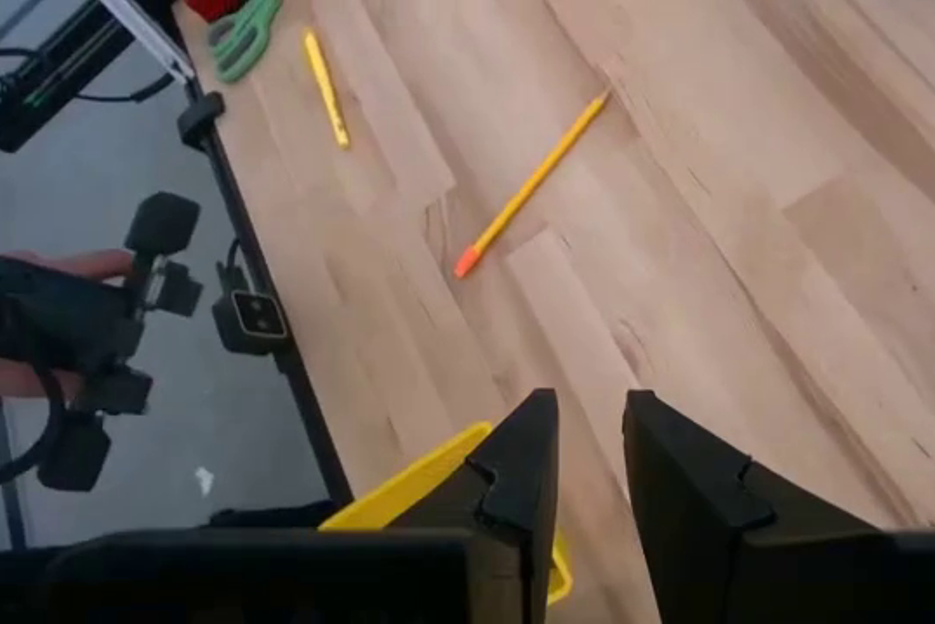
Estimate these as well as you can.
Tell me how far the end effector's fingertips are from the yellow pencil seen at x=471, y=256.
[1] 204 mm
[2] 340 mm
[3] 945 mm
[4] 567 mm
[2]
